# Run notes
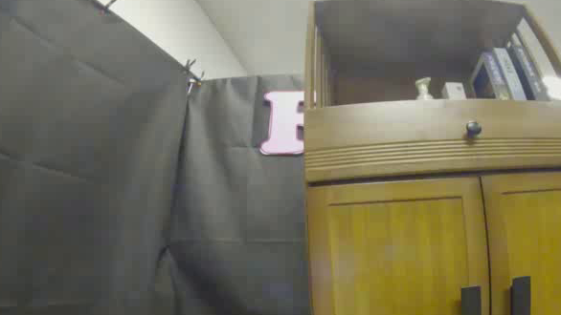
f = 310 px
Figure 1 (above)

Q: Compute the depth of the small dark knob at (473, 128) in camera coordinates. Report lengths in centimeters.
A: Approximately 45.3 cm.
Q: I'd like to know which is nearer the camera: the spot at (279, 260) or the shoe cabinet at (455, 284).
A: The shoe cabinet at (455, 284).
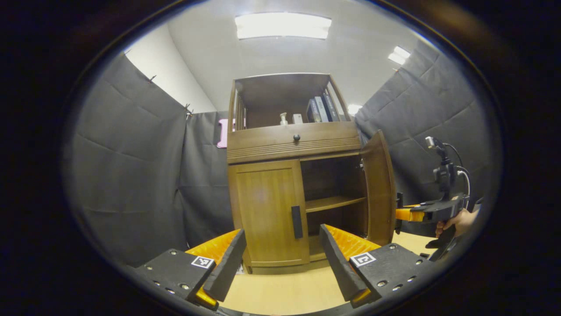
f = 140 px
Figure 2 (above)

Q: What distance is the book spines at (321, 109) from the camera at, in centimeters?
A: Approximately 77.8 cm.
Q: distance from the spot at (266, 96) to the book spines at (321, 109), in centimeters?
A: Approximately 41.7 cm.
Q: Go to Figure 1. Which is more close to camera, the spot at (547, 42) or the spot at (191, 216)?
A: The spot at (547, 42).
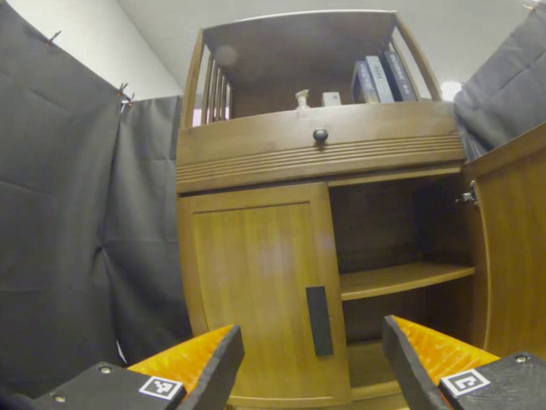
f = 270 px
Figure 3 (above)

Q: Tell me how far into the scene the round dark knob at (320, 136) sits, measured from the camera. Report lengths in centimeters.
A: Approximately 46.8 cm.
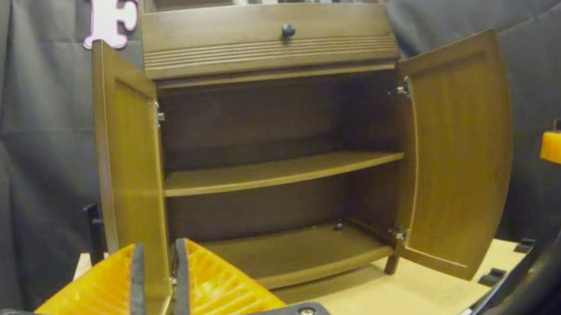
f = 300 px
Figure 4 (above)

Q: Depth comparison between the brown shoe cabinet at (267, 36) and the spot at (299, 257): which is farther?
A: The spot at (299, 257).
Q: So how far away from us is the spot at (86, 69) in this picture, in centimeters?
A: Approximately 93.8 cm.
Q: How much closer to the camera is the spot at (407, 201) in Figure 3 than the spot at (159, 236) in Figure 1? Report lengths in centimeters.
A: 26.1 cm.
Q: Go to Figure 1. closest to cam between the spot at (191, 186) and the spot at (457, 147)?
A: The spot at (457, 147).
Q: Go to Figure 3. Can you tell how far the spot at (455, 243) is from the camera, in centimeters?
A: Approximately 50.4 cm.
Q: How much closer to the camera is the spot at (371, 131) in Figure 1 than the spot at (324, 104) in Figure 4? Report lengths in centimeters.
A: 47.8 cm.
